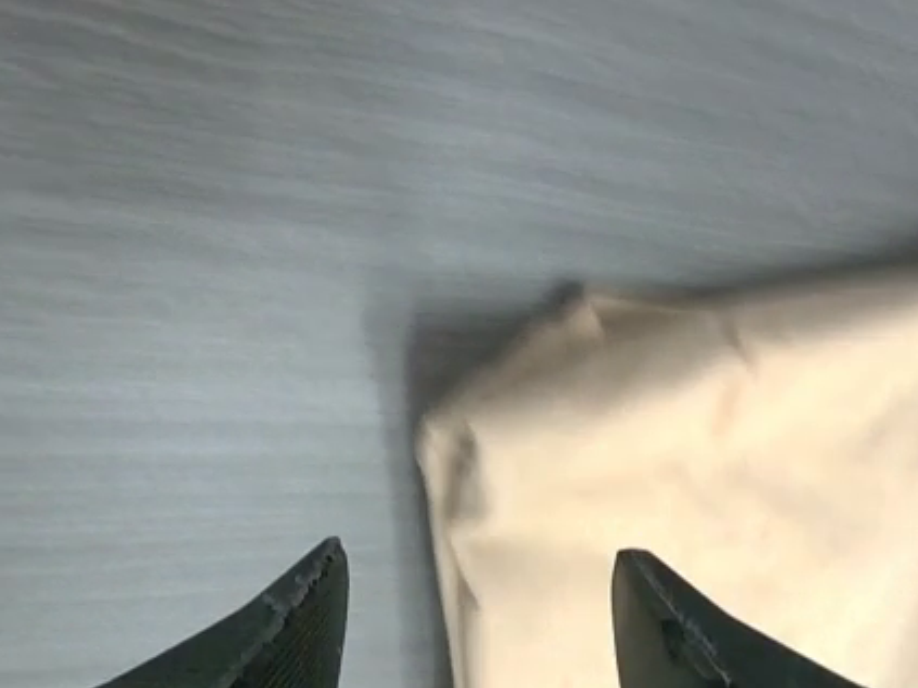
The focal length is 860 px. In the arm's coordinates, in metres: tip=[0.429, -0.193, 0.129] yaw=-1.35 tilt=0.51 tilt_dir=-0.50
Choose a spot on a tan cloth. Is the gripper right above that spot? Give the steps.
Tan cloth: at (795, 443)
Where the gripper would land: (344, 330)
Offset right in the image ≈ 0.161 m
Offset up in the image ≈ -0.060 m
Image right, in the arm's axes = (cos(yaw), sin(yaw)) = (cos(-1.35), sin(-1.35)) = (0.219, -0.976)
Image up, in the arm's axes = (-sin(yaw), cos(yaw)) = (0.976, 0.219)
Move = offset right × image right + offset up × image up = 0.161 × (0.219, -0.976) + (-0.060) × (0.976, 0.219) = (-0.023, -0.170) m
New position = tip + move = (0.429, -0.193) + (-0.023, -0.170) = (0.406, -0.363) m
Distance to move = √((-0.023)² + (-0.170)²) = 0.172 m
Lined up (within 0.02 m)? 0.172 ≥ 0.02, so no
